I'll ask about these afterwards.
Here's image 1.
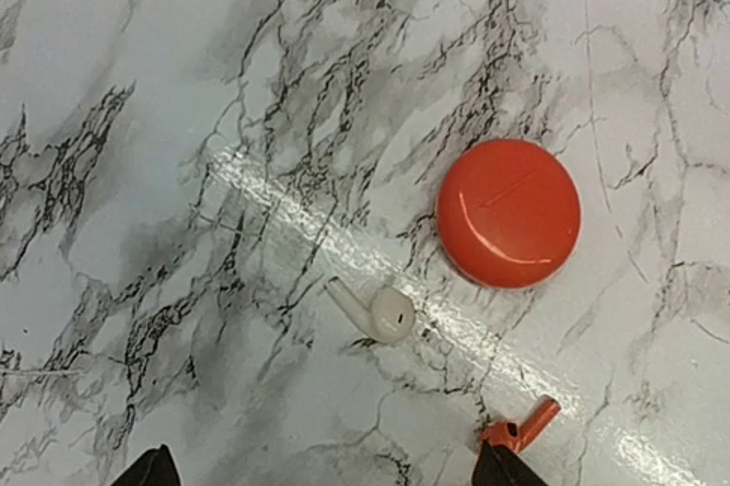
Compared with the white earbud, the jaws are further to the left in the image.
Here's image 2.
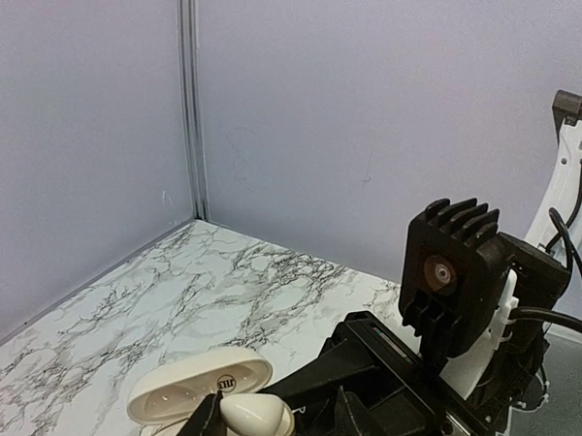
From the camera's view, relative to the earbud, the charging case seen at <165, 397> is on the left.
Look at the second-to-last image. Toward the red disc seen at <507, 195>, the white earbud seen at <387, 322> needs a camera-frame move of 3.8 centimetres to the right, 4.0 centimetres up and 0.6 centimetres back.
